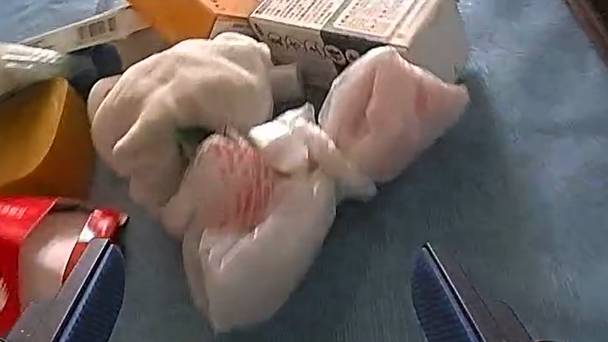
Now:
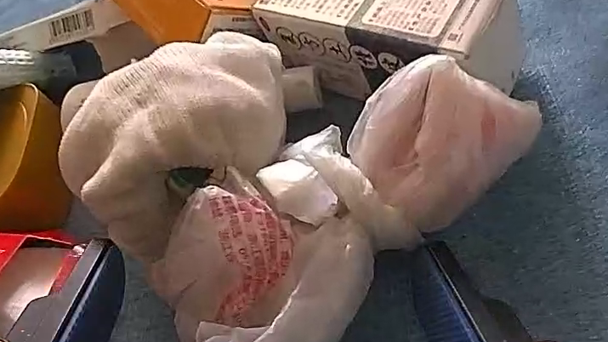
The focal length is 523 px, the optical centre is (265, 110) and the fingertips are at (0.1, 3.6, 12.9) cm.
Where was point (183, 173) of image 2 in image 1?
[192, 134]
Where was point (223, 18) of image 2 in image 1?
[225, 24]
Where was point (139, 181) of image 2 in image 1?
[160, 137]
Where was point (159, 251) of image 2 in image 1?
[171, 194]
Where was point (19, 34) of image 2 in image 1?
[50, 37]
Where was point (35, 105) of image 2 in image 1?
[65, 95]
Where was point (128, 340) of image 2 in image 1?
[140, 285]
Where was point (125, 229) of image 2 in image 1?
[145, 176]
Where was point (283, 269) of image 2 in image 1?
[265, 202]
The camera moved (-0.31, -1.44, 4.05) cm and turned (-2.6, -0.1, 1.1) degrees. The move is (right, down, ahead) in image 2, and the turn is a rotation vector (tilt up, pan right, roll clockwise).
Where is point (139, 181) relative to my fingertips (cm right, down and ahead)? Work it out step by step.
Match in image 1: (160, 137)
Lens distortion: small
With the camera's turn undone = (160, 137) rotated by (2.6, 0.1, -1.1) degrees = (161, 115)
Parallax in y = 115 − 181 = -66 px
Pixels from centre = 115 − 110 = 5 px
Depth = (focal length × move down − pixels from centre × move ahead) ÷ parallax = (523 × (-1.44) − 5 × 4.05) ÷ (-66) = (-753.12 − 20.25) ÷ (-66) = -773.37 ÷ (-66) = 11.7 cm
Right of the camera = (x − centre x) × depth ÷ focal length = (139 − 265) × 11.7 ÷ 523 = -2.8 cm
Down from the camera = (y − centre y) × depth ÷ focal length = (181 − 110) × 11.7 ÷ 523 = 1.6 cm
Offset = (right, down, depth) − fingertips = (-2.8, 1.6, 11.7) − (0.1, 3.6, 12.9) = (-2.9, -2.0, -1.2) cm
Between the fingers? no
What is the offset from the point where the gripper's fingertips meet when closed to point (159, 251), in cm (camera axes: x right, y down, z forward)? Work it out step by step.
Match in image 1: (171, 194)
Lens distortion: small
With the camera's turn undone = (171, 194) rotated by (2.6, 0.1, -1.1) degrees = (174, 172)
Parallax in y = 172 − 251 = -79 px
Pixels from centre = 172 − 110 = 62 px
Depth = (focal length × move down − pixels from centre × move ahead) ÷ parallax = (523 × (-1.44) − 62 × 4.05) ÷ (-79) = (-753.12 − 251.1) ÷ (-79) = -1004.22 ÷ (-79) = 12.7 cm
Right of the camera ≈ -2.7 cm
Down from the camera ≈ 3.6 cm
Offset = (right, down, depth) − fingertips = (-2.7, 3.6, 12.7) − (0.1, 3.6, 12.9) = (-2.8, 0.0, -0.2) cm
Between the fingers? maybe
